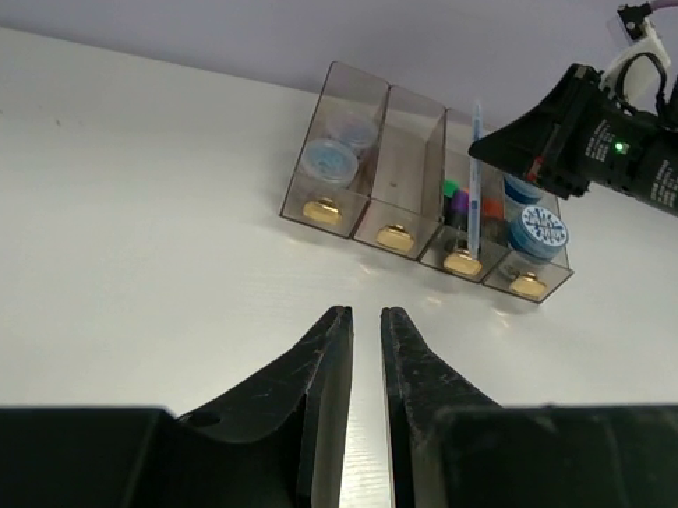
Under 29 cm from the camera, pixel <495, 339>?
no
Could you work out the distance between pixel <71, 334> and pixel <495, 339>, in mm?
Around 393 mm, point to point.
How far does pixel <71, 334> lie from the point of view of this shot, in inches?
That's 17.1 in.
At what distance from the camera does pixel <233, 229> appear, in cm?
I'd say 54.7 cm.
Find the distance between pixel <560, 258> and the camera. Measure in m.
Pixel <560, 258> sits about 0.595 m away.
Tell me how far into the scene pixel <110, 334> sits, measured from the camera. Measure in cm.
Pixel <110, 334> sits about 44.5 cm away.
